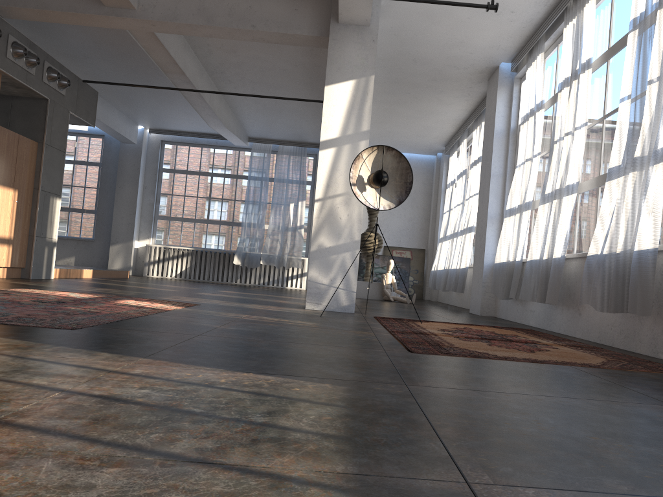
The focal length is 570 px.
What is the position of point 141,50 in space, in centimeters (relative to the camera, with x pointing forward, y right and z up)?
(972, -364, 358)

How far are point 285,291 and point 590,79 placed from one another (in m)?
8.11

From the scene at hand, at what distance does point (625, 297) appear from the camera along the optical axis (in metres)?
4.60

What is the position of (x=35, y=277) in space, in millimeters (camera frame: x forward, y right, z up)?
(8664, -4845, -246)

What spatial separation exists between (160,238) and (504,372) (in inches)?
556

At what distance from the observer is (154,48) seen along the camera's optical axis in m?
8.33

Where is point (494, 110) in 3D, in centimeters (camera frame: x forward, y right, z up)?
(917, 221, 241)

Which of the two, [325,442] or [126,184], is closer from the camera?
[325,442]

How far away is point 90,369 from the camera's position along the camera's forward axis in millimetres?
2079

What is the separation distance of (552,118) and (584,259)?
244cm

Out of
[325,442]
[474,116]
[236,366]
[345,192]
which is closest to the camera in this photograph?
[325,442]

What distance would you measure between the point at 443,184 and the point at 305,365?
12834 millimetres

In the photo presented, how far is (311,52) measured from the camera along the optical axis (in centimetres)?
918

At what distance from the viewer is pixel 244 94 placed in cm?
969

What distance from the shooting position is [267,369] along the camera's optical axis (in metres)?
2.39

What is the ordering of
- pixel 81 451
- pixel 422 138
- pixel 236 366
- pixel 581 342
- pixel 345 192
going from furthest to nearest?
pixel 422 138
pixel 345 192
pixel 581 342
pixel 236 366
pixel 81 451

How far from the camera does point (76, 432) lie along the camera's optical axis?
52.3 inches

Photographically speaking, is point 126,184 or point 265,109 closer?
point 265,109

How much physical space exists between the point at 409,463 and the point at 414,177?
14922mm

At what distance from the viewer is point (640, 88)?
16.2ft

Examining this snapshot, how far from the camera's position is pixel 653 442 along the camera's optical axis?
1.70m

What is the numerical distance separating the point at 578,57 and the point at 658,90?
79.8 inches

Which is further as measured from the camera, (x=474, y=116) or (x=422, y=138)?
(x=422, y=138)
